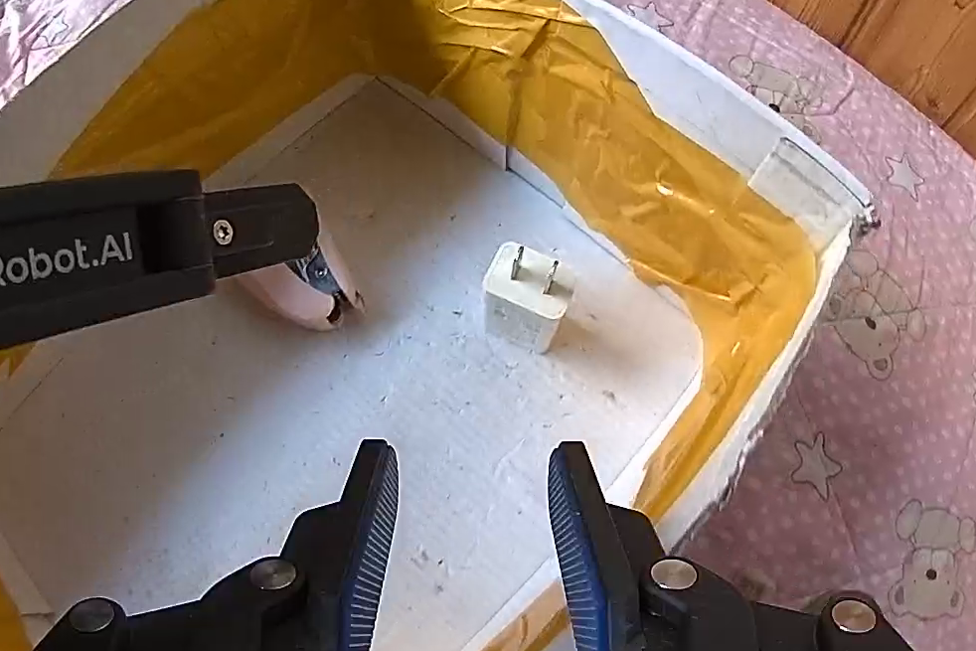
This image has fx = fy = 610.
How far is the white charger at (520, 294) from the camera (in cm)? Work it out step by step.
Physical size ≈ 3.1 cm
Edges: (483, 278), (565, 313)
Size in pixels = √((565 − 483)² + (313 − 278)²) = 89 px
Distance = focal length × physical size / size in pixels = 610 × 3.1 / 89 = 21.2 cm
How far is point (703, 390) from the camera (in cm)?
22.8
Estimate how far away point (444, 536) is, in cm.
22.0
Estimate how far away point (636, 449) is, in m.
0.233
